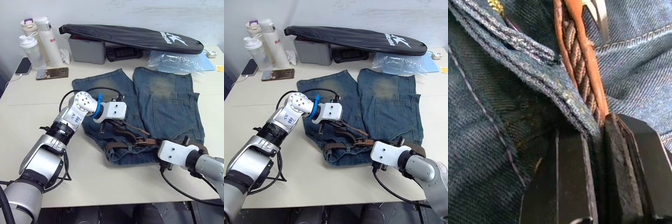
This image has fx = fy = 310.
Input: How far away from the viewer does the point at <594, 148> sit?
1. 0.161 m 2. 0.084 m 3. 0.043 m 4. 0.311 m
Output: 2. 0.084 m
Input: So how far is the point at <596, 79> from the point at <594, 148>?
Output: 0.023 m
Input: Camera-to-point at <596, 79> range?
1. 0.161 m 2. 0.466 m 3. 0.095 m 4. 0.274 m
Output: 3. 0.095 m
